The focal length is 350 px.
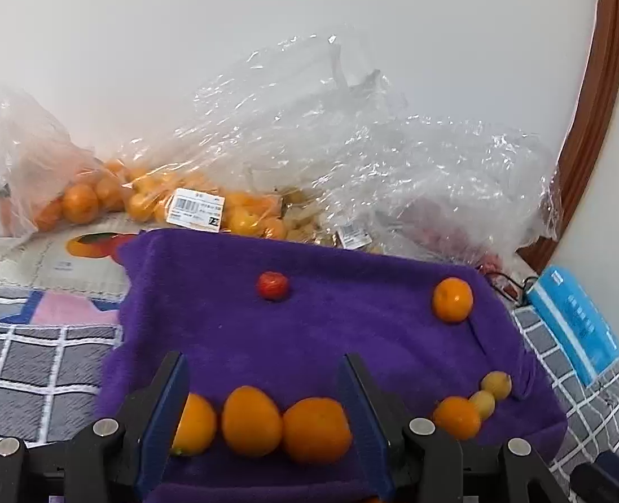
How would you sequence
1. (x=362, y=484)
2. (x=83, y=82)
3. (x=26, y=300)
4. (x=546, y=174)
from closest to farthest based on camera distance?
(x=362, y=484)
(x=26, y=300)
(x=83, y=82)
(x=546, y=174)

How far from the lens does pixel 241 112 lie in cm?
31.3

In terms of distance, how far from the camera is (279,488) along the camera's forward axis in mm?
128

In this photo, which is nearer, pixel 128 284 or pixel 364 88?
pixel 128 284

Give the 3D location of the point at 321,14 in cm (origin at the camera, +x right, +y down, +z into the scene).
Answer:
(2.3, -27.2, 33.3)

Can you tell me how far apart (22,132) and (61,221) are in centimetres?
11.5

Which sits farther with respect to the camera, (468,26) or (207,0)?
(468,26)

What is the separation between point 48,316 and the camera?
19.2cm

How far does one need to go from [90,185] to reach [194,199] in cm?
11.5

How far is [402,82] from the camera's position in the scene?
402 millimetres

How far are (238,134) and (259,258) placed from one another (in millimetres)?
130

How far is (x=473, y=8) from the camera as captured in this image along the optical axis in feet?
1.165

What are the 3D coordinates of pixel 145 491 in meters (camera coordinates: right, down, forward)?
(-0.035, 0.053, 0.057)

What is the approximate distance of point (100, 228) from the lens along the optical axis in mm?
294

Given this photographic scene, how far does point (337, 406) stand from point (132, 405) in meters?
0.128

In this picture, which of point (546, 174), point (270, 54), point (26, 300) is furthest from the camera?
point (546, 174)

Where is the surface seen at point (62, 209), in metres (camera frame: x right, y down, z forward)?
(-0.235, -0.045, 0.272)

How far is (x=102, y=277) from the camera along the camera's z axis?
242 mm

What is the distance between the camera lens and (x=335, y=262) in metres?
0.309

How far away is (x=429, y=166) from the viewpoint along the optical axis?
12.94 inches

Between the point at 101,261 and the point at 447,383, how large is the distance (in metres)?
0.306

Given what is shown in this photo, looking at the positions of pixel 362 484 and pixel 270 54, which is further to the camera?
pixel 270 54

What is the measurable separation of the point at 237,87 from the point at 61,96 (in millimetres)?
218
